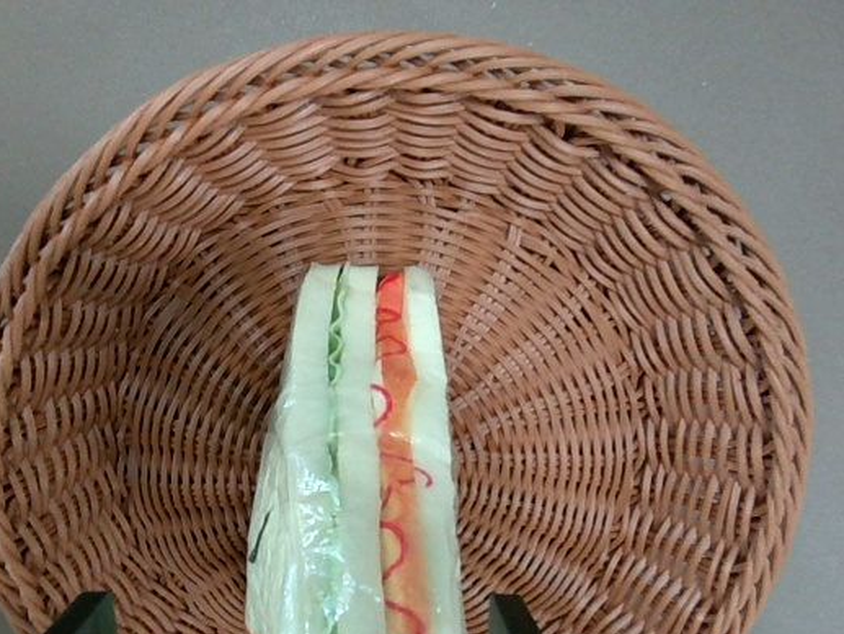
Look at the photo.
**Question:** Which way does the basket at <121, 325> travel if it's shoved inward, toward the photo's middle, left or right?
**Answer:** Right

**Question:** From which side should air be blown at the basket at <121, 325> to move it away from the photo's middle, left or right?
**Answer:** Right

